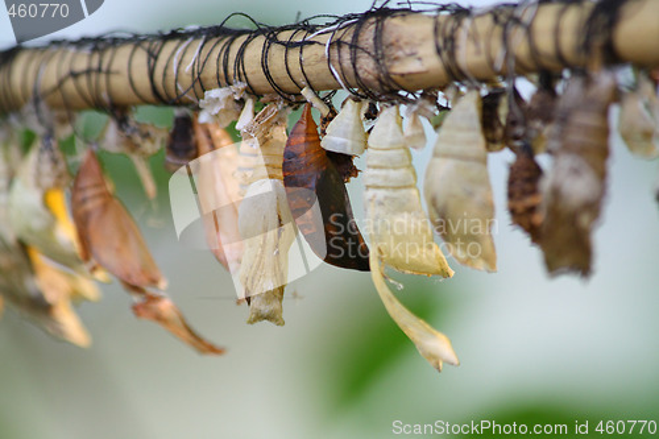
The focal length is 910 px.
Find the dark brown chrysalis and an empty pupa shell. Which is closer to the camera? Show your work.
Dark brown chrysalis: pixel (577, 170), depth ≈ 16.6 cm
Empty pupa shell: pixel (265, 218), depth ≈ 21.9 cm
Depths: 16.6 < 21.9
Closer: dark brown chrysalis
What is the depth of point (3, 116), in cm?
26.1
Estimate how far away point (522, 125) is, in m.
0.18
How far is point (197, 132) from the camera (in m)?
0.24
